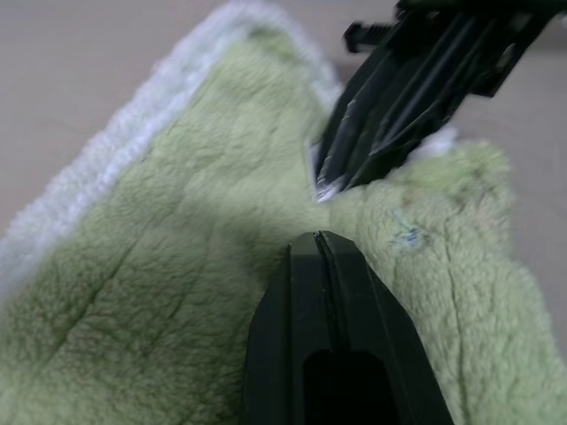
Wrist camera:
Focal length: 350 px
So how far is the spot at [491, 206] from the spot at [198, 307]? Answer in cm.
8.4cm

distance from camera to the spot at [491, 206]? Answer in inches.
3.9in

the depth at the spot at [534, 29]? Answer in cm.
11.2cm

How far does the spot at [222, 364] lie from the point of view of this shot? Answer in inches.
2.8in

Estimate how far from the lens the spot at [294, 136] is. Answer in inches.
4.7in

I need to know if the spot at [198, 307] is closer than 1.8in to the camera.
Nope

